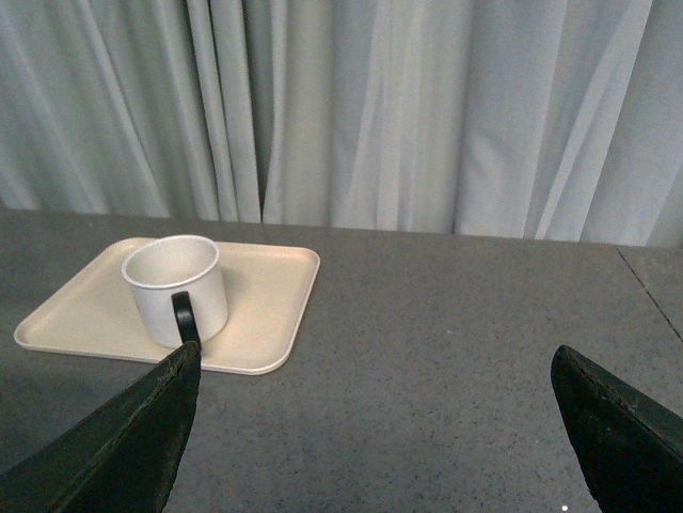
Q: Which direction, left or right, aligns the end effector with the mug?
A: That's left.
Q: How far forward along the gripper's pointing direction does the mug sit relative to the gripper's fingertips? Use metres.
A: 0.251 metres forward.
